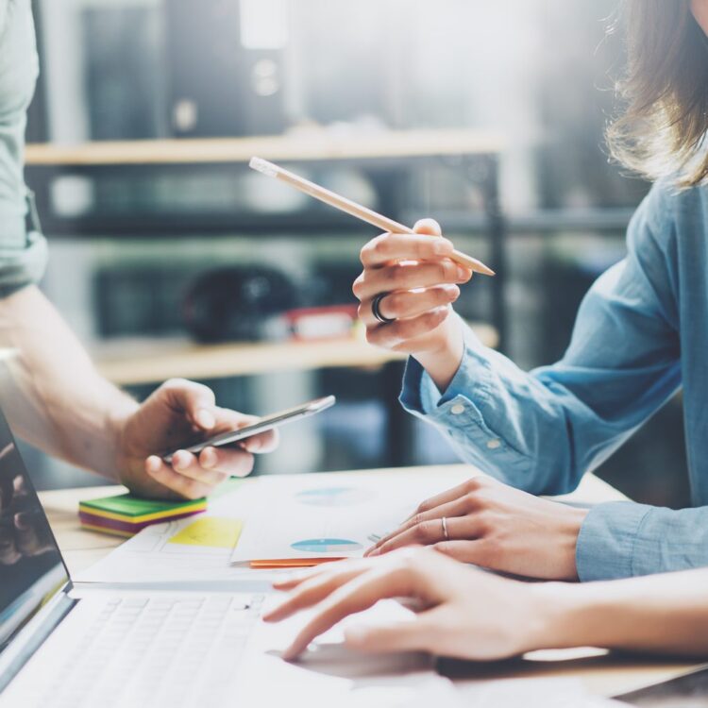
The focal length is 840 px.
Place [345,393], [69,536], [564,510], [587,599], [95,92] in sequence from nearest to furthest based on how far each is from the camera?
[587,599] → [564,510] → [69,536] → [95,92] → [345,393]

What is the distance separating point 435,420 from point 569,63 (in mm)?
1866

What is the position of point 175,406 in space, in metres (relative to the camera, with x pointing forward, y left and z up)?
(0.86, 0.18, -0.05)

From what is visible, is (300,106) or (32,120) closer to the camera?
(32,120)

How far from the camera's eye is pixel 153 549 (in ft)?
2.27

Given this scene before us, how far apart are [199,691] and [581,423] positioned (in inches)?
23.7

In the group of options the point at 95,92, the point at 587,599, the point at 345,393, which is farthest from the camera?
the point at 345,393

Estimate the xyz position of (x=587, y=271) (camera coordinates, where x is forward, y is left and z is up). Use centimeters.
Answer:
(242, -67, 24)

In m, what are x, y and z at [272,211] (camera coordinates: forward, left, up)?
(2.15, 0.21, 0.36)

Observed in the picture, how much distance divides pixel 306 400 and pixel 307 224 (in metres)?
0.45

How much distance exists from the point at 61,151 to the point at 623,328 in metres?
1.25

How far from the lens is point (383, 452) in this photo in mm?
2057

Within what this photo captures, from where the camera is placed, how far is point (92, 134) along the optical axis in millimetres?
1810

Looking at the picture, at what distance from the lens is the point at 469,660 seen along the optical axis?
0.47 m

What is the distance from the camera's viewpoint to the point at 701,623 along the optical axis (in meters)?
0.48

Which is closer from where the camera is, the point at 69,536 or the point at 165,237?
the point at 69,536

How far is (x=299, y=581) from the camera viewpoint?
1.82 ft

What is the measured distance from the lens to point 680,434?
2.38 metres

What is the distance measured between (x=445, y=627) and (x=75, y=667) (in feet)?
0.69

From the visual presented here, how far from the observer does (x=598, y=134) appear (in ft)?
7.79

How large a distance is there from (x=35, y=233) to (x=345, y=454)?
1.24 m

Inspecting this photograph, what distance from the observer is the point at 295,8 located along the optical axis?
2059 millimetres
